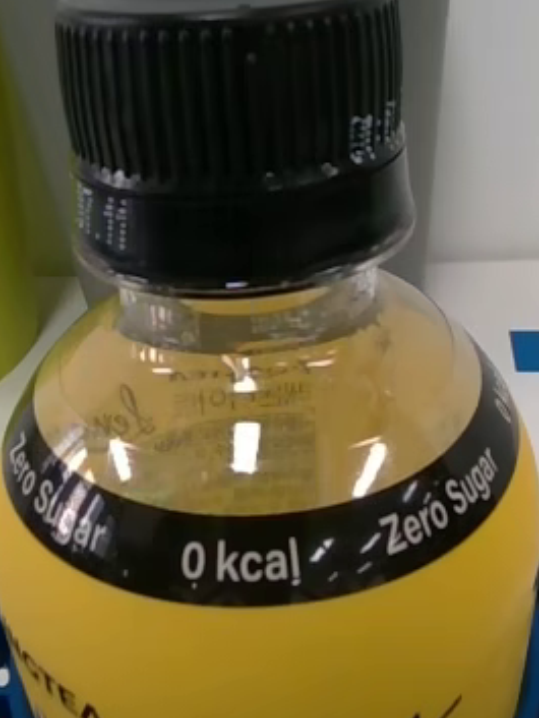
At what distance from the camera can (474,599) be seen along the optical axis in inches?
3.32

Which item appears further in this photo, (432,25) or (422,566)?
(432,25)

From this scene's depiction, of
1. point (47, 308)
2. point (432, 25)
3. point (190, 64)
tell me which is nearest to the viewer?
point (190, 64)

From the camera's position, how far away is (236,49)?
2.59 inches

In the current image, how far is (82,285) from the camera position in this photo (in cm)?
48.1

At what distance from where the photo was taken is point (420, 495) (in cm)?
8.2

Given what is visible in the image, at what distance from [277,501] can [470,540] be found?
2.1 cm

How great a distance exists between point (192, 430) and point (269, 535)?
0.013m

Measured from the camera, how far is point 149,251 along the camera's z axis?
7.7 centimetres

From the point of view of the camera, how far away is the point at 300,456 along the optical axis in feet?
0.263

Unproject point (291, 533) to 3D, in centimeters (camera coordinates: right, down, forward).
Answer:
(0.2, 1.6, 7.8)

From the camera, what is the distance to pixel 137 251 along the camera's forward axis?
3.04 inches

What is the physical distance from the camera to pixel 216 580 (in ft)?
0.254

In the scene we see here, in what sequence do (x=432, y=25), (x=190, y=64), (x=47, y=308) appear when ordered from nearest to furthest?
(x=190, y=64), (x=432, y=25), (x=47, y=308)

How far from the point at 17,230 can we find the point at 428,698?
0.366 metres

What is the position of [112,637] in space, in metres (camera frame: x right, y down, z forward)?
(-0.015, 0.027, 0.080)

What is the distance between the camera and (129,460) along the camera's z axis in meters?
0.082

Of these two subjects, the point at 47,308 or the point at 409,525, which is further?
the point at 47,308

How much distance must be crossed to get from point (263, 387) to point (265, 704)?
1.19 inches

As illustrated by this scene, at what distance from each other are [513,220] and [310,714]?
0.432m

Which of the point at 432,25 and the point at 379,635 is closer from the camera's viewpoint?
the point at 379,635

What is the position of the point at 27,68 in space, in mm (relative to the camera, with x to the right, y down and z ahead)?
(-88, -105, 281)

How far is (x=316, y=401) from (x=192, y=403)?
0.041ft
